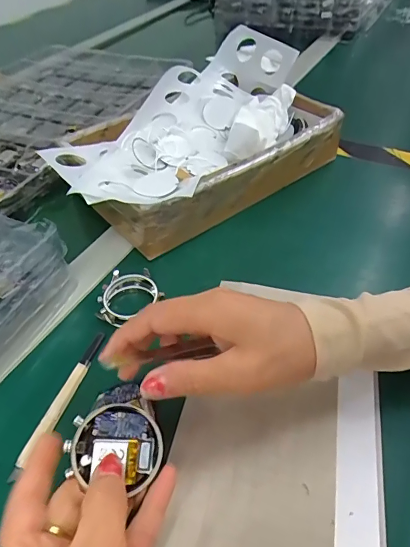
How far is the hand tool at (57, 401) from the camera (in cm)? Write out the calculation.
Edge pixels: (104, 334), (10, 483)
True size across the view ≈ 12.4 cm
Size in the image = √((104 - 10)² + (483 - 334)²) = 176 px
Focal length ≈ 410 px
Distance = focal length × true size / size in the image = 410 × 12.4 / 176 = 28.9 cm
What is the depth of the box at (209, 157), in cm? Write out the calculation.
Edge pixels: (81, 196), (308, 52)
True size across the view ≈ 29.6 cm
Size in the image = √((308 - 81)² + (196 - 52)²) = 269 px
Distance = focal length × true size / size in the image = 410 × 29.6 / 269 = 45.1 cm
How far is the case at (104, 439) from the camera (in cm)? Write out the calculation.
Edge pixels: (64, 450), (163, 450)
True size across the view ≈ 5.2 cm
Size in the image = 163 - 64 = 99 px
Distance = focal length × true size / size in the image = 410 × 5.2 / 99 = 21.5 cm
